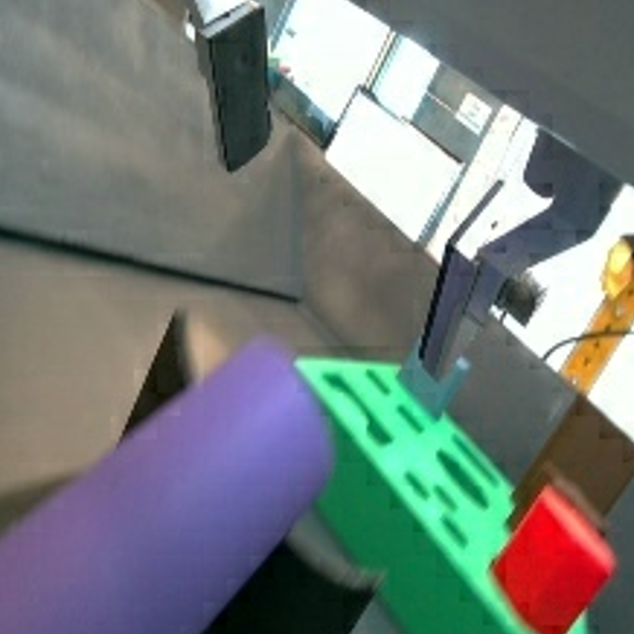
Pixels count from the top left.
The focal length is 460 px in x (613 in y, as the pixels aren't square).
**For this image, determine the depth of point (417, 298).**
Around 60.2 cm.

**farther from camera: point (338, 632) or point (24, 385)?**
Point (24, 385) is the more distant one.

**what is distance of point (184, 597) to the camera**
The camera is 11.6 cm from point (184, 597).

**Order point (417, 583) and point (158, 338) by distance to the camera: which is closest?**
The nearer one is point (417, 583).

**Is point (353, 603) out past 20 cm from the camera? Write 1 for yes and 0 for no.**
0

